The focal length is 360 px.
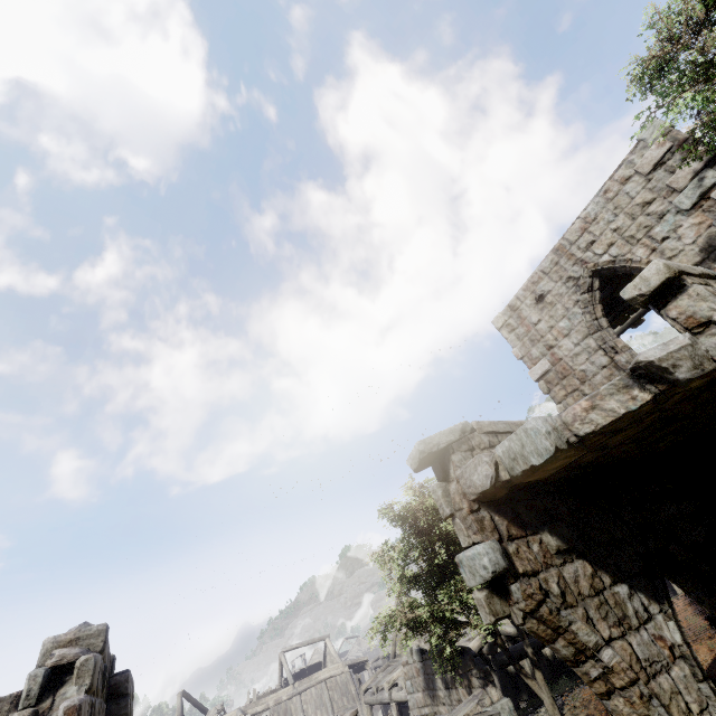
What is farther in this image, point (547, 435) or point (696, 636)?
point (696, 636)

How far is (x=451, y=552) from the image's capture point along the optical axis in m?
11.4

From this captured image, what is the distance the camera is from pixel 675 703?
387 centimetres

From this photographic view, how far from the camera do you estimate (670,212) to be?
752 cm

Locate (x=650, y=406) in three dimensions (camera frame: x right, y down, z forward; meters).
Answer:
(3.14, 0.52, 3.84)

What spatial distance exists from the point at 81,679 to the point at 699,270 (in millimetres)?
9017

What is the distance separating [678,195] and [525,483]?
716 cm

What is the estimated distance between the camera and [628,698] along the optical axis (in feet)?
12.3

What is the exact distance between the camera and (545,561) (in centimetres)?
452

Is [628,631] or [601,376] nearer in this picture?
[628,631]

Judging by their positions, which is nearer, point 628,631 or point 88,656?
point 628,631

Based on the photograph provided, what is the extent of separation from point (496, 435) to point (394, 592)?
34.5 ft

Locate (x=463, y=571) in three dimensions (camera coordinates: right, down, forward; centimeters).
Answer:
(130, 263, 442)

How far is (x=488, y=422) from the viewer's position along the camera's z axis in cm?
589

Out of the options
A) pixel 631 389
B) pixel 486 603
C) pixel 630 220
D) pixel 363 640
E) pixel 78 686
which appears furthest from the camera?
pixel 363 640

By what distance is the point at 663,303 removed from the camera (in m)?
3.68

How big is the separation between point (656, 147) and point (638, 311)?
6.52m

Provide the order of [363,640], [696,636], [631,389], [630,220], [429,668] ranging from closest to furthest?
[631,389], [630,220], [696,636], [429,668], [363,640]

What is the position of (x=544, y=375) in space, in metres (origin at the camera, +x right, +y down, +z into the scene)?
(5.22, 0.49, 10.04)

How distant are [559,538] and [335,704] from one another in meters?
38.6

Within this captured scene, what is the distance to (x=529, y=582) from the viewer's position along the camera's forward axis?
13.9ft

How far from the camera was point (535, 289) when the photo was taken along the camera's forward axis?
10328 mm

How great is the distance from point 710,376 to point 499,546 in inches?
112
